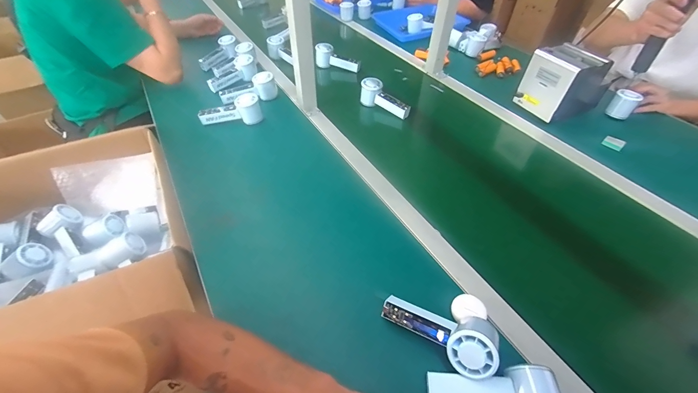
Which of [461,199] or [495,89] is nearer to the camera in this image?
[495,89]

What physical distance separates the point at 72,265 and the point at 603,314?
1.245 metres

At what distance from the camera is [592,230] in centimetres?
76.5

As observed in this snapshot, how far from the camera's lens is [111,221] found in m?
0.677

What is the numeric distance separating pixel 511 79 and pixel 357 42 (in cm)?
67.3

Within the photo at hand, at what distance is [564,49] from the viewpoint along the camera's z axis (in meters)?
0.777

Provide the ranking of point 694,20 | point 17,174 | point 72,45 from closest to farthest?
point 17,174
point 72,45
point 694,20

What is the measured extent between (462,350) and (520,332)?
0.415 ft

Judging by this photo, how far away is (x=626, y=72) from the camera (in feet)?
3.452

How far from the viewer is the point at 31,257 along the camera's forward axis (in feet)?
1.989

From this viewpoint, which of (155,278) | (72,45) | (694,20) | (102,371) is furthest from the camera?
(694,20)

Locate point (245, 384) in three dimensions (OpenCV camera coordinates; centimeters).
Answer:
(-11.7, 21.2, 34.6)

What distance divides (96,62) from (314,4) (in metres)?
0.869

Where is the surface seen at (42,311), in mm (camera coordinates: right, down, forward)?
(-422, 158, 421)

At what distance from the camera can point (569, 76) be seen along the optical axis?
0.697m

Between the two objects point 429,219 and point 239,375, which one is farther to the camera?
point 429,219

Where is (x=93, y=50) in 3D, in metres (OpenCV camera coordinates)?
(-0.683, -0.390, 0.816)

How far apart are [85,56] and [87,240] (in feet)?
1.720

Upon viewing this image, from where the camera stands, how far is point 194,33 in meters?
1.145

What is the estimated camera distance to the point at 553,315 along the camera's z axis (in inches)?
34.93

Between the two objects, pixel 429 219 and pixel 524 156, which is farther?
pixel 429 219

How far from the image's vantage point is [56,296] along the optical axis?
0.428 m

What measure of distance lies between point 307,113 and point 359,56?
64.7 cm
